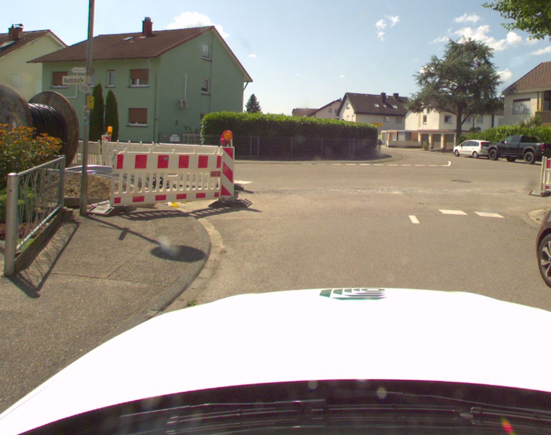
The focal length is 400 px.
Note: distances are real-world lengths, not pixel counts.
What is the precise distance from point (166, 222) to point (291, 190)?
12.5ft

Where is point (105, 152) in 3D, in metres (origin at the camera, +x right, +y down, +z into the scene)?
(-4.91, -1.98, 12.80)

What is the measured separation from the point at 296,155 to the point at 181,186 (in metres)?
13.3

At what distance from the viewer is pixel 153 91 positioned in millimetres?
28203

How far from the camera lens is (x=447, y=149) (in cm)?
4248

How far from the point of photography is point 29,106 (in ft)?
36.5

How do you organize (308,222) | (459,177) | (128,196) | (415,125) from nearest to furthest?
(308,222), (128,196), (459,177), (415,125)

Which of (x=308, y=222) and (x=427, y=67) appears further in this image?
(x=427, y=67)

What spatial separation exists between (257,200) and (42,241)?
4.33 m

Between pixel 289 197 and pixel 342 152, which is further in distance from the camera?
pixel 342 152

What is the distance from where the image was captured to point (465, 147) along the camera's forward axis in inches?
1294

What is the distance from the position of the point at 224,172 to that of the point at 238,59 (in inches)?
1118

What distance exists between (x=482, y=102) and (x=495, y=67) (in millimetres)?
4292

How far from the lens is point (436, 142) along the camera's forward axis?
5140cm

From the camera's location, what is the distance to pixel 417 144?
2172 inches

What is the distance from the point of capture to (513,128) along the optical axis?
3104cm

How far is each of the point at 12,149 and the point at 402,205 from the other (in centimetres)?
703

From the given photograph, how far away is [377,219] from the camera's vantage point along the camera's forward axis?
714cm

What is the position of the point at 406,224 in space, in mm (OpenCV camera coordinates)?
(2261, 147, 6759)

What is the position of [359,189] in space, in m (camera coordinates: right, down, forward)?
(2.33, -0.71, 10.78)

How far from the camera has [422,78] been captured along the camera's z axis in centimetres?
4347

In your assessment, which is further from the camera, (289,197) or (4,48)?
(4,48)

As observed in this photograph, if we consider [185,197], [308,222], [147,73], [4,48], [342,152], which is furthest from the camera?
[4,48]
